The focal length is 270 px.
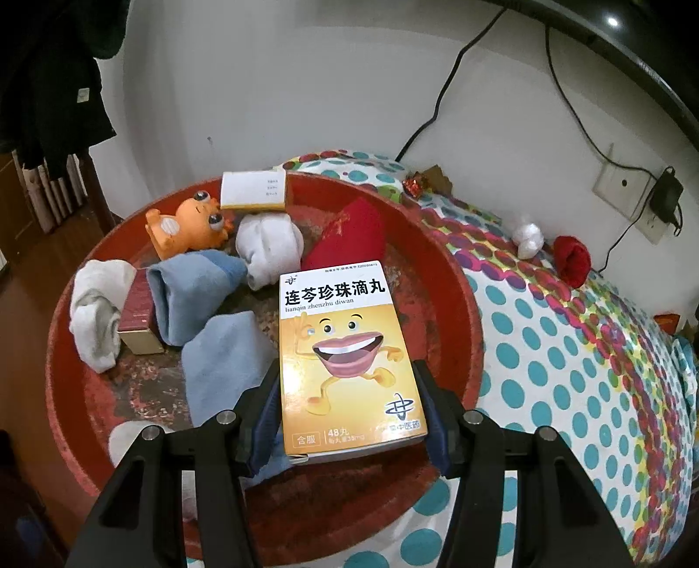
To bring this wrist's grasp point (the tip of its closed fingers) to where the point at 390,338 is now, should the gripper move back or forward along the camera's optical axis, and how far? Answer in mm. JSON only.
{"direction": "back", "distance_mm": 23}

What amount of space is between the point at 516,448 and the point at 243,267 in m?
0.188

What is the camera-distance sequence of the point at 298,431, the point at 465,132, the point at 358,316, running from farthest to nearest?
the point at 465,132, the point at 358,316, the point at 298,431

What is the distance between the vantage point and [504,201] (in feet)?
1.090

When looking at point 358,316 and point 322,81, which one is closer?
point 358,316

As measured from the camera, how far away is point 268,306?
193mm

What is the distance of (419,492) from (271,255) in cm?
16.5

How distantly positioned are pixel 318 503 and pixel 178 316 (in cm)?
13.5

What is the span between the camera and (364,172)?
314mm

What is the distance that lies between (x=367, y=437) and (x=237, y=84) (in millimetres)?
591

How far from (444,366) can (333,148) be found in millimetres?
391

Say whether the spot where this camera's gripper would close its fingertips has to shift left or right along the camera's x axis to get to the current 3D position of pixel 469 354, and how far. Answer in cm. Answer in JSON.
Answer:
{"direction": "right", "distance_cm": 6.8}

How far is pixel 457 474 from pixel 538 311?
9.21 inches

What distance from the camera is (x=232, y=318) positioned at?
0.131 m

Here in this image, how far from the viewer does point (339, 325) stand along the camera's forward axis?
0.110 m

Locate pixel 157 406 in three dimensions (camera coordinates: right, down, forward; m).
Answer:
(-0.120, 0.069, 0.128)

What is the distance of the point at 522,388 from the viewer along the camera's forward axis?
0.167 m

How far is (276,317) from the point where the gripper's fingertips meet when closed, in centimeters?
8.1

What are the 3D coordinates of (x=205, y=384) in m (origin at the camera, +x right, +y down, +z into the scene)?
(-0.074, 0.045, 0.120)

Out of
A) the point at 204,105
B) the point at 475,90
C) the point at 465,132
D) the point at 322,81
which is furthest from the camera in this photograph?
the point at 204,105

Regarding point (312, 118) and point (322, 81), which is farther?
point (312, 118)

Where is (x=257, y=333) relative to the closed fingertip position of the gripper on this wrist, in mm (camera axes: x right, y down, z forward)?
(-50, -17, 10)

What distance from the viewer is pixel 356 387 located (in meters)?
0.095

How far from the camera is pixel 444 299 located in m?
0.190

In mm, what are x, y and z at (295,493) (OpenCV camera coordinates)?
(-28, 103, 111)

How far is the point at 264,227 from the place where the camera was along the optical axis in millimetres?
185

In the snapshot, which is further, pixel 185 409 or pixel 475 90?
pixel 475 90
